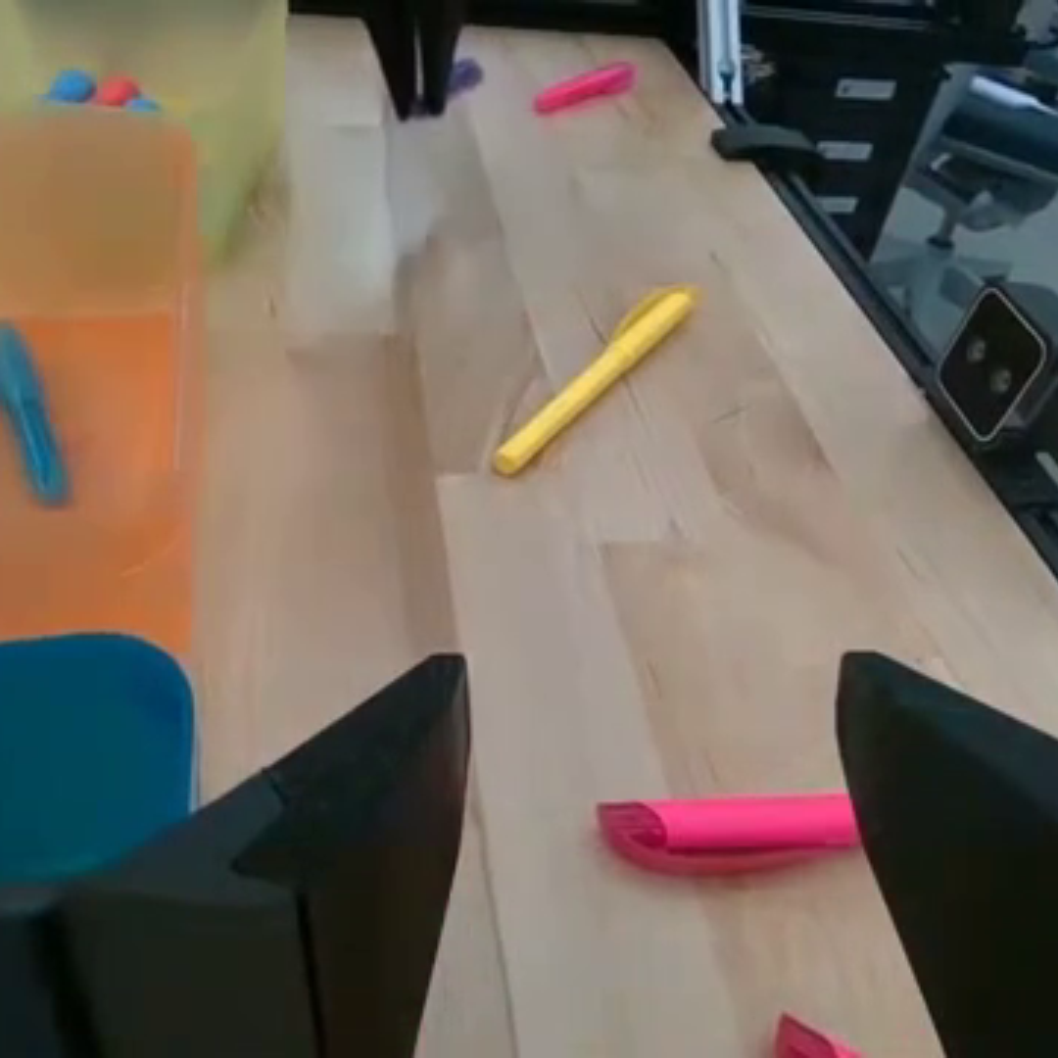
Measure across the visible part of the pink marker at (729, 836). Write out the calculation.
Physical size ≈ 1.7 cm
Opposite edges: (727, 798), (731, 875)
Apparent size = √((731 − 727)² + (875 − 798)²) = 77 px
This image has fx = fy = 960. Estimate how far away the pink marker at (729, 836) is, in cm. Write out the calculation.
Distance from the camera = focal length × physical size ÷ apparent size = 960 × 1.7 ÷ 77 = 21.2 cm
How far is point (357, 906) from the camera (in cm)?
6.7
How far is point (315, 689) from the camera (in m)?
0.24
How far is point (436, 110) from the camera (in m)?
0.41
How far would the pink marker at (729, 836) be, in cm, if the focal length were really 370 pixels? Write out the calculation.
Distance from the camera = focal length × physical size ÷ apparent size = 370 × 1.7 ÷ 77 = 8.2 cm
